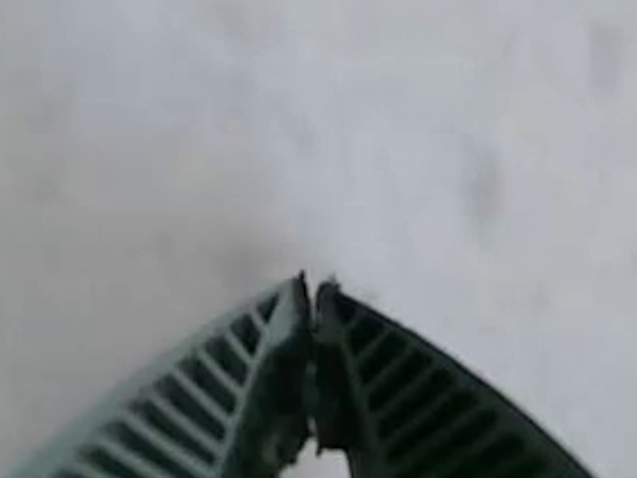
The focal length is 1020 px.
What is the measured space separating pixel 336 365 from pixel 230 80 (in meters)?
0.043

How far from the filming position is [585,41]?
0.425 ft

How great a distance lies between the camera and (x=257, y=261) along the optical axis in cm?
14.0

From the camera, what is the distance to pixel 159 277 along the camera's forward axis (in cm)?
14.2

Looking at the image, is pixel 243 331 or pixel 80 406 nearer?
pixel 243 331

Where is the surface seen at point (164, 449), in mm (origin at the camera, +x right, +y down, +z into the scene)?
(-15, 20, 101)

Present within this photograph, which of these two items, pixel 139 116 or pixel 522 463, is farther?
pixel 139 116

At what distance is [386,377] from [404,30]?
0.157 feet

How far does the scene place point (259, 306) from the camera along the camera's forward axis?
0.123 meters

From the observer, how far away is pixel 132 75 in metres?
0.140

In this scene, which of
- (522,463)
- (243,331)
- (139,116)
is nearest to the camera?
(522,463)

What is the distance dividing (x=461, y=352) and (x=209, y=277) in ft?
0.116

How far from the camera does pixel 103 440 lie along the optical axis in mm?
101

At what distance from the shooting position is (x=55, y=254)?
5.68 inches

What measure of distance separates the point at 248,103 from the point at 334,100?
12mm

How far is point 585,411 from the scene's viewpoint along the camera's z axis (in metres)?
0.134

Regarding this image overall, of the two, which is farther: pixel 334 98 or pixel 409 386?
pixel 334 98

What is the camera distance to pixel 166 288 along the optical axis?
142 mm

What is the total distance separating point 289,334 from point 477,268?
0.097 ft

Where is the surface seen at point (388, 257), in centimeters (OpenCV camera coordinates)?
(0.9, 0.2, 13.6)

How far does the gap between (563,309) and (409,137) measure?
0.030 meters

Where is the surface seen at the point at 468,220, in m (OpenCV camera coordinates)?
(0.020, -0.002, 0.134)

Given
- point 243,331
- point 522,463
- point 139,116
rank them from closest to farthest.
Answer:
point 522,463
point 243,331
point 139,116
